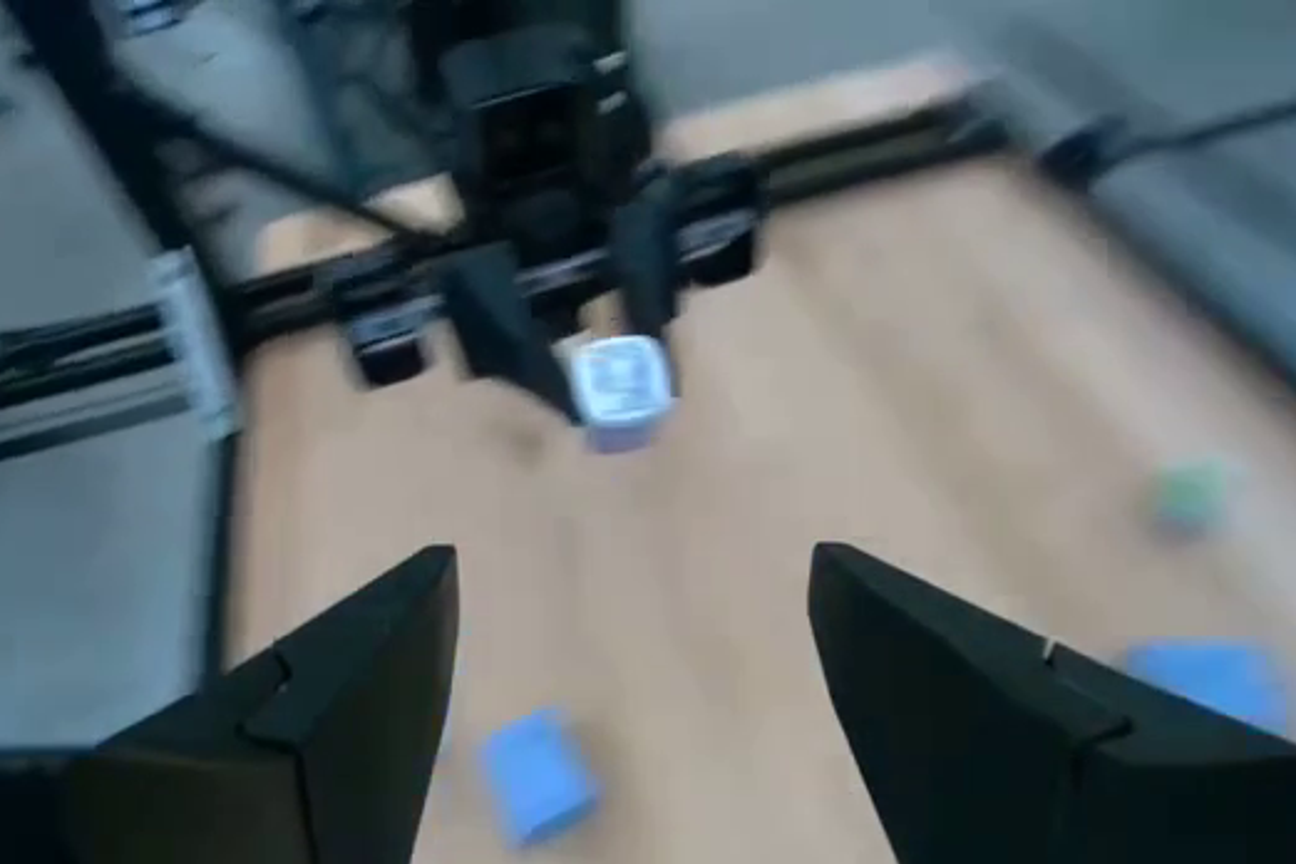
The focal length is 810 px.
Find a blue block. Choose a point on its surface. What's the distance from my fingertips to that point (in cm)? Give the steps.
Where the fingertips would meet: at (645, 579), depth ~ 10.9 cm
Blue block: at (540, 780), depth ~ 42.0 cm
Forward = object depth - fingertip depth = 42.0 - 10.9 = 31.1 cm
Right of the fingertips ~ -2.5 cm
Down from the fingertips ~ 15.8 cm
Total distance = sqrt(forward**2 + right**2 + down**2) = sqrt(31.1**2 + (-2.5)**2 + 15.8**2) = 35.0 cm
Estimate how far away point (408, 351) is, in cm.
34.4
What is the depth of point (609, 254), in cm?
33.8
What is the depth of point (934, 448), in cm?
54.8
